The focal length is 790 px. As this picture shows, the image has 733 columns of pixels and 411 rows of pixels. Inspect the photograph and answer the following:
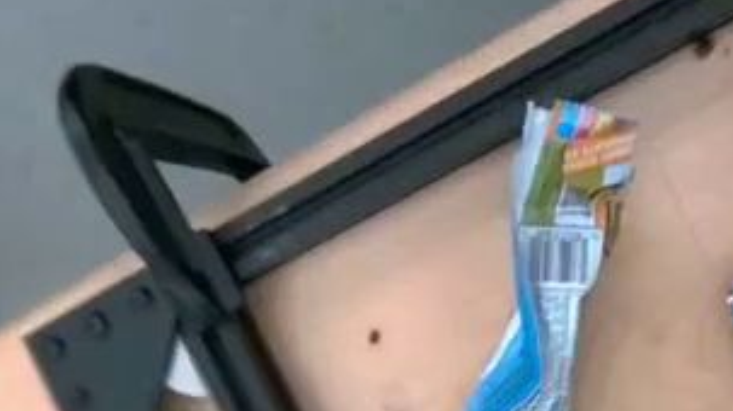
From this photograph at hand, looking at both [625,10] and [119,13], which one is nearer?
[625,10]

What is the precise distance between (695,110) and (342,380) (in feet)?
0.485

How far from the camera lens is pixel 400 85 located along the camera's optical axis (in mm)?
1141

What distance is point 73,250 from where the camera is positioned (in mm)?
1282

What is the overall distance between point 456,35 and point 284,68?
0.846 feet

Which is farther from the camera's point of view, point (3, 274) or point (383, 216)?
point (3, 274)

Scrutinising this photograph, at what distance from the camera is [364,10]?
1.161m

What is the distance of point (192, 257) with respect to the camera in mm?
261

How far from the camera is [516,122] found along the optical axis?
24.7 cm

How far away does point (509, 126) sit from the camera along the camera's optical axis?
0.247m

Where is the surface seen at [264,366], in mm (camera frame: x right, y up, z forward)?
(-35, -56, 269)

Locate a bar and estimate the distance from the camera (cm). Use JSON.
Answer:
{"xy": [543, 315], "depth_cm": 23.1}

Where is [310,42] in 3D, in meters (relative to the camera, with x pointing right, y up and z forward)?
(-0.080, 0.234, 1.181)

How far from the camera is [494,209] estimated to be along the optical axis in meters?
0.263

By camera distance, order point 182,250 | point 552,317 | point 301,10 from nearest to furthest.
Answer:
point 552,317 < point 182,250 < point 301,10

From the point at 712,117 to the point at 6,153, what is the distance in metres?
1.284

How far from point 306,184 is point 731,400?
0.154 metres

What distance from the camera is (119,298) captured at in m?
0.271
